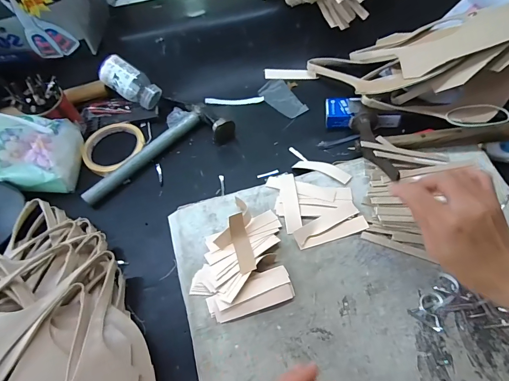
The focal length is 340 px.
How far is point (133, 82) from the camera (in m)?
0.515
